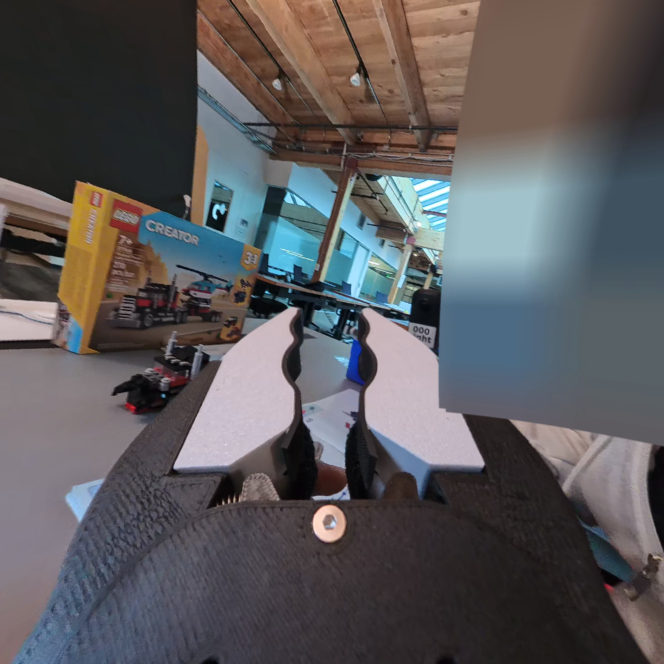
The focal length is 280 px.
Pixel (51,311) is at a depth of 0.41 metres.
Pixel (315,62) sits deeper in the scene than pixel (169,66), by 2.94 metres.
The camera sees pixel (379,381) at a depth of 0.09 metres.
The range from the camera to pixel (153,314) is 0.39 metres.
